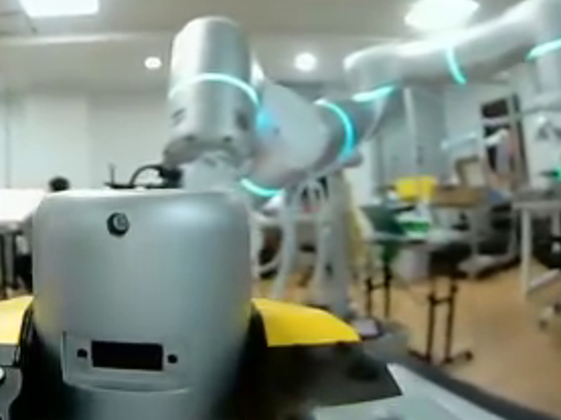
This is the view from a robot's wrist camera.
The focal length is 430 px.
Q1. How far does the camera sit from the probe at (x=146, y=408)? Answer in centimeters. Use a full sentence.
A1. The z-distance from the camera to the probe at (x=146, y=408) is 7.6 centimeters.

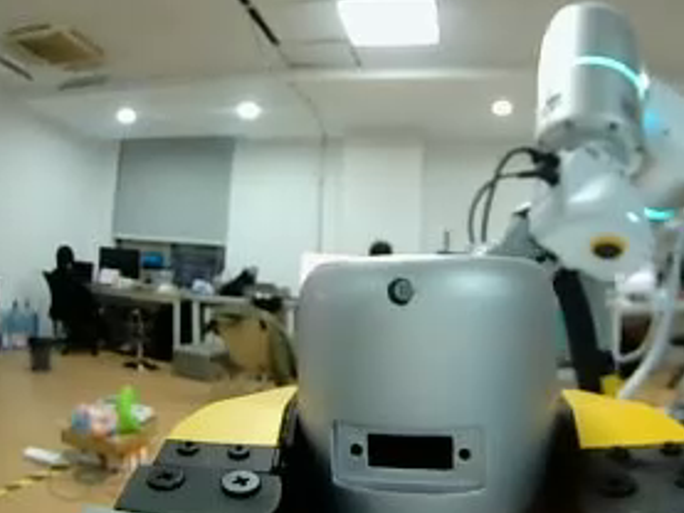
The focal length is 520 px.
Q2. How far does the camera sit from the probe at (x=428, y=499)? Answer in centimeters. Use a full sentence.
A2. The z-distance from the camera to the probe at (x=428, y=499) is 7.6 centimeters.

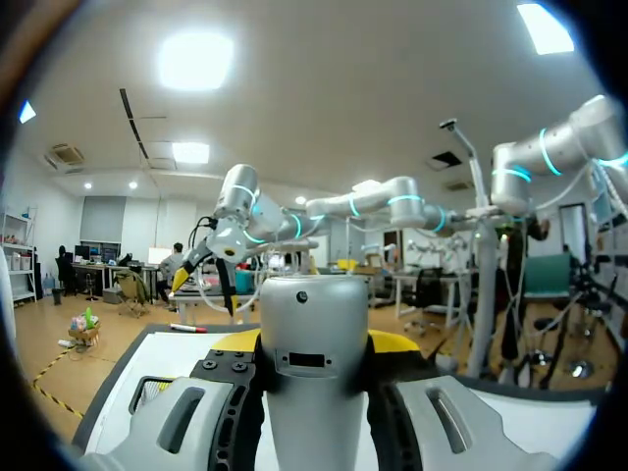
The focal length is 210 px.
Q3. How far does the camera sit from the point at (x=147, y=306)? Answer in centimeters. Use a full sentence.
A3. The z-distance from the camera to the point at (x=147, y=306) is 288.1 centimeters.

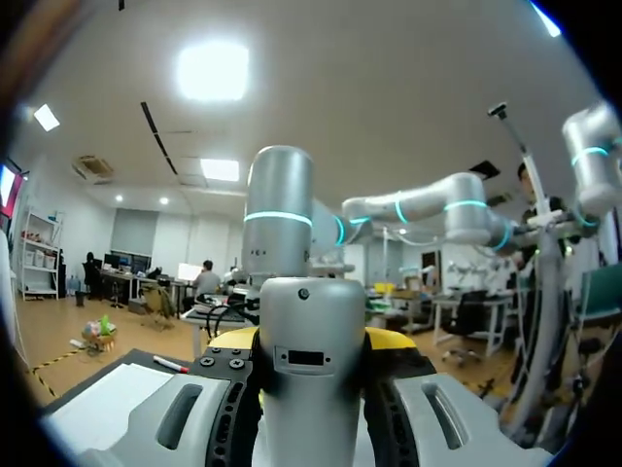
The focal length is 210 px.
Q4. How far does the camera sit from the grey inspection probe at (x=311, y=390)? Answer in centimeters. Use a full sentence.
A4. The z-distance from the camera to the grey inspection probe at (x=311, y=390) is 6.8 centimeters.

